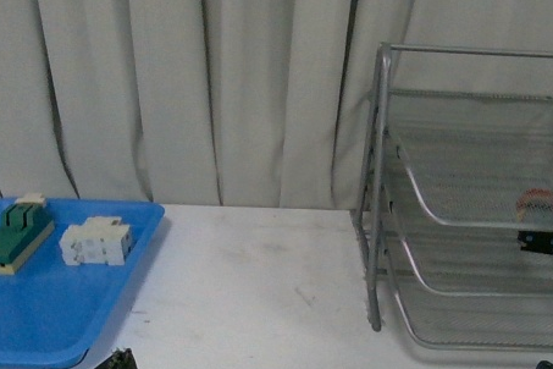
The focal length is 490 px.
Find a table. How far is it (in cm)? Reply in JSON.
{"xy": [259, 321], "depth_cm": 52.2}
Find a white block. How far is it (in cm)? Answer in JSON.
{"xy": [95, 243], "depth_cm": 60.5}
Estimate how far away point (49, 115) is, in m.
0.670
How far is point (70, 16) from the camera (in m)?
0.595
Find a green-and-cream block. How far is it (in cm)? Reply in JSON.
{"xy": [15, 238], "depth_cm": 61.2}
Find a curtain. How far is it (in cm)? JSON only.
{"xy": [198, 76], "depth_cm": 62.9}
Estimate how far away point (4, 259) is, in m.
0.580
